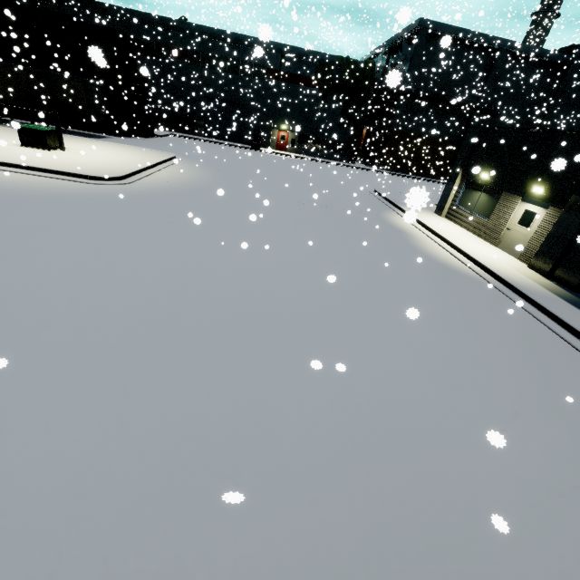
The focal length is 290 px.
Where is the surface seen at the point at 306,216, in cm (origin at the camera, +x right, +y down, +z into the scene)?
(81, -356, 1396)

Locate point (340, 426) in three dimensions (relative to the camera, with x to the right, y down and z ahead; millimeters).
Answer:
(740, 2006, 4266)

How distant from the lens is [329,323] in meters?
6.50

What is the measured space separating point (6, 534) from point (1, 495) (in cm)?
42

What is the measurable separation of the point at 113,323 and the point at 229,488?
3.69m

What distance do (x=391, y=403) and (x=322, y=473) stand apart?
178cm

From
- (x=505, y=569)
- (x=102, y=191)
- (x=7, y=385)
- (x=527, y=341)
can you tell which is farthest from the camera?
(x=102, y=191)

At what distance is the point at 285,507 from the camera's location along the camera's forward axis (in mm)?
3266

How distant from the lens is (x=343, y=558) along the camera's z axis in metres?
2.95

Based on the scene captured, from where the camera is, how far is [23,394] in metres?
3.89

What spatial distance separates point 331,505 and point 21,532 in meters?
3.07

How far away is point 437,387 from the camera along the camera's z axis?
17.4ft

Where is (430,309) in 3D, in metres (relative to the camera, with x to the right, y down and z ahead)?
(3.84, 0.53, 7.90)

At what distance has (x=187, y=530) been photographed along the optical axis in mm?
2939

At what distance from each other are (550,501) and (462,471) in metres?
1.12

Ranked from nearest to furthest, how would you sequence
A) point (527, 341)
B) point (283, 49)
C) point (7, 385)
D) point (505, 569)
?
1. point (505, 569)
2. point (7, 385)
3. point (527, 341)
4. point (283, 49)

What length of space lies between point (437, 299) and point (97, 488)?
8.56 m

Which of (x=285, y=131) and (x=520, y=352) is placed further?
(x=285, y=131)

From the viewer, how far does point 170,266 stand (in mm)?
7523

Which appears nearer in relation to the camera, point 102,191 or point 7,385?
point 7,385

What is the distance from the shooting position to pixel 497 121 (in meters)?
38.2

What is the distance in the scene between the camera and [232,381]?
183 inches

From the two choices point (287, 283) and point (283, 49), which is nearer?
point (287, 283)
